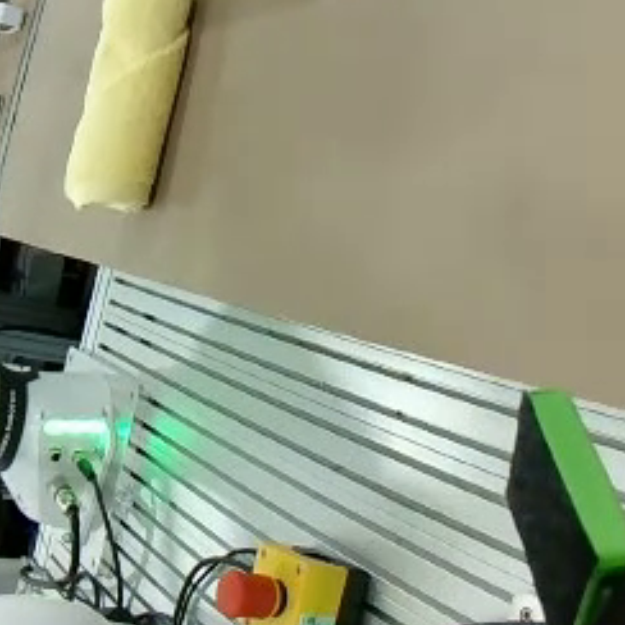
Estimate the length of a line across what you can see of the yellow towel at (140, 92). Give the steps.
Actual size: about 7.1 cm
Endpoints: (91, 81), (171, 99)
Apparent size = sqrt((171 - 91)^2 + (99 - 81)^2) = 82 px
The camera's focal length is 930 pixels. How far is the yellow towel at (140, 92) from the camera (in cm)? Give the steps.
Distance from the camera = focal length * actual size / apparent size = 930 * 7.1 / 82 = 80.5 cm
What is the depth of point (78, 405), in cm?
105.1
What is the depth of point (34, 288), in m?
2.21
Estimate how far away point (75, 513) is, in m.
1.02
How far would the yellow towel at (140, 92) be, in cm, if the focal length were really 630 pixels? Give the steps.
Distance from the camera = focal length * actual size / apparent size = 630 * 7.1 / 82 = 54.5 cm
